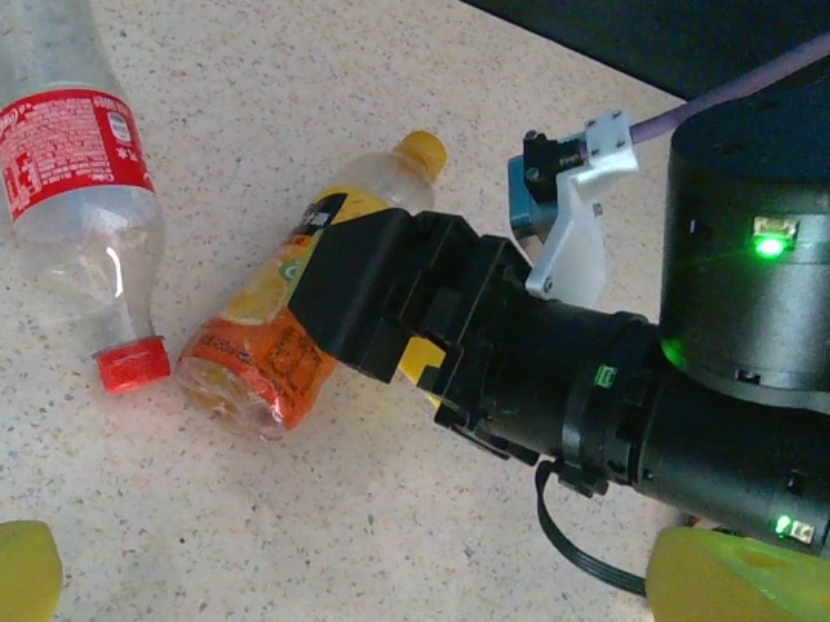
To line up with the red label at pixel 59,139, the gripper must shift left.
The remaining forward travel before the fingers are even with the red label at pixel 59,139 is 18.9 centimeters.
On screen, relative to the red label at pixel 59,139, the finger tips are lower.
